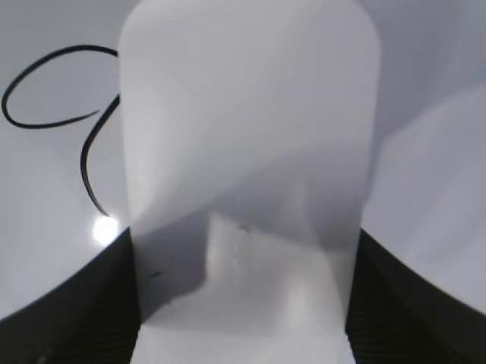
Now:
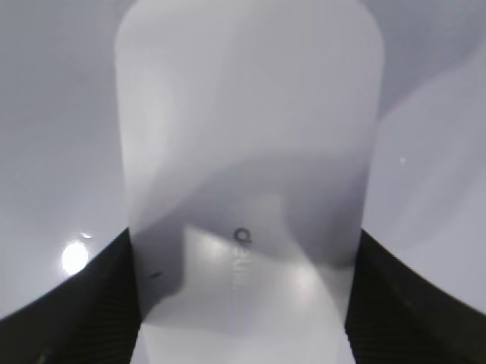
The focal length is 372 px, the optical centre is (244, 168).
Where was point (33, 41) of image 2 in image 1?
out of view
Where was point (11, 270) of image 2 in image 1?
[28, 188]
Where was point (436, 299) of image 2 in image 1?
on the gripper
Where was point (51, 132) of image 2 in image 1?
[73, 32]
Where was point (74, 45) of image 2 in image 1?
out of view
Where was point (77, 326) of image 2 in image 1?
on the gripper
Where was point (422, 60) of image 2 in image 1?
out of view
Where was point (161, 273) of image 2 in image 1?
moved
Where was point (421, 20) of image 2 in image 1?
out of view
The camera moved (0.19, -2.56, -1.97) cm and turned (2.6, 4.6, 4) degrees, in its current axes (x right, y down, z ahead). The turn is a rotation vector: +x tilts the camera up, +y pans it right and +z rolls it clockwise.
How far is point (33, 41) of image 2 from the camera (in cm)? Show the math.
Same point in image 1: out of view, so can't triangulate
Depth by eye: about 14.8 cm
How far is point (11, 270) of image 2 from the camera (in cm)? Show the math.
Same point in image 1: (28, 188)
Lens distortion: small
Corrected for the turn = (28, 188) rotated by (-2.6, -4.6, -4) degrees = (-12, 223)
Parallax in y = 223 - 270 = -47 px
Pixels from centre = 223 - 168 = 55 px
Depth = (focal length * move down - pixels from centre * move ahead) / parallax = (372 * (-2.56) - 55 * (-1.97)) / (-47) = (-952.32 - (-108.35)) / (-47) = -843.97 / (-47) = 18.0 cm
